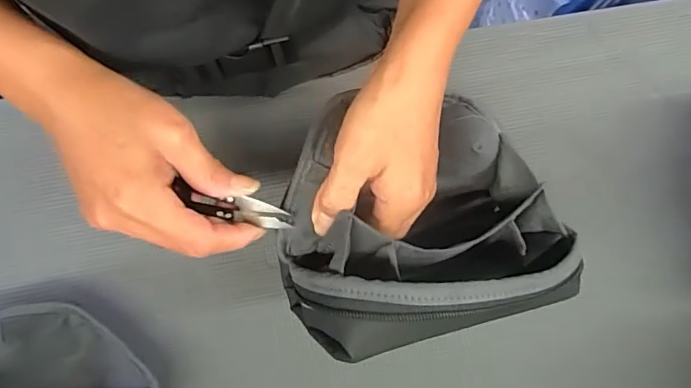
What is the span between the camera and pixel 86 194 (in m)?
0.241

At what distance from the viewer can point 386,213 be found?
0.859 feet

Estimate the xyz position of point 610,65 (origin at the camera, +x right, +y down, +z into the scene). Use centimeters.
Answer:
(22.3, -10.8, 41.7)

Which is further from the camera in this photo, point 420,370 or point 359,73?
point 420,370

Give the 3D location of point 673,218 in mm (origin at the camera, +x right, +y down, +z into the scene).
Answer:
(270, 20, 409)

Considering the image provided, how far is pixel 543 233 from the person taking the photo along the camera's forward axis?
306 millimetres

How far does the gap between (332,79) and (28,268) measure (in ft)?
1.194

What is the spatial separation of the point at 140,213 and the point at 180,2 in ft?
0.344

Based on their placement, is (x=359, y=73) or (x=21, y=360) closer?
(x=21, y=360)

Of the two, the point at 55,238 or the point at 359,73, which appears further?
the point at 55,238

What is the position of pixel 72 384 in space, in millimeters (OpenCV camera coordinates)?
(-196, 137, 356)

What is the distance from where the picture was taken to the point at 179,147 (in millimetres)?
248

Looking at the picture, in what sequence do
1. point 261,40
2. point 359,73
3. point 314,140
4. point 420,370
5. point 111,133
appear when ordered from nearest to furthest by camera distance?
point 111,133, point 314,140, point 261,40, point 359,73, point 420,370

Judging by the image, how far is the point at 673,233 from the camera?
40.8 centimetres

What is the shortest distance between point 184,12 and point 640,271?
1.330 feet

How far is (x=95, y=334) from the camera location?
0.354m

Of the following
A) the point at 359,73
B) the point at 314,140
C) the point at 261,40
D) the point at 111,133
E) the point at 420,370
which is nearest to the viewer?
the point at 111,133

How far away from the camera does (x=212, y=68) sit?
1.103ft

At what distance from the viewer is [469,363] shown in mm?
512

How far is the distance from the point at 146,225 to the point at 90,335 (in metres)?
0.168

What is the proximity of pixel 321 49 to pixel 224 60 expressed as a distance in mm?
74

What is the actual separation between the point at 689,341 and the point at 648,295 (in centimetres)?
4.4

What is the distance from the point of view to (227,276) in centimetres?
52.8
